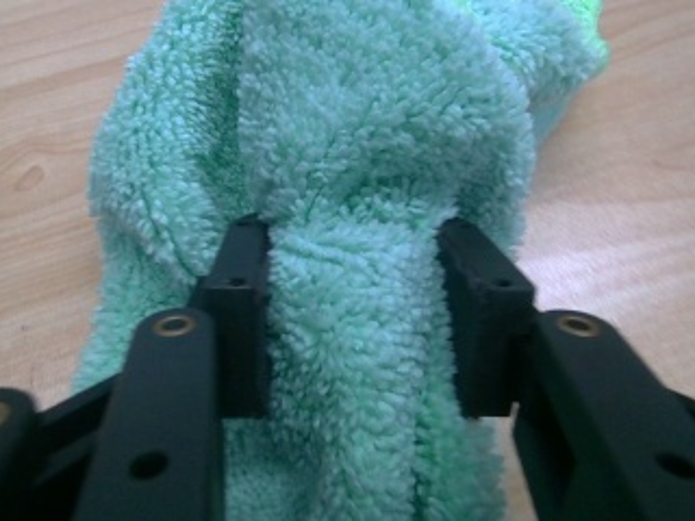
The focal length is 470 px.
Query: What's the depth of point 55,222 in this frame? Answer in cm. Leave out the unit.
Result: 12.1
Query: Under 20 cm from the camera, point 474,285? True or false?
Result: True
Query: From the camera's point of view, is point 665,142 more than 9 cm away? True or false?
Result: True
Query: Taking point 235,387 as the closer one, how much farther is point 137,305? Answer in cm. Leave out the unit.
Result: 2.2
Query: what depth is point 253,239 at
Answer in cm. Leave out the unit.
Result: 8.8
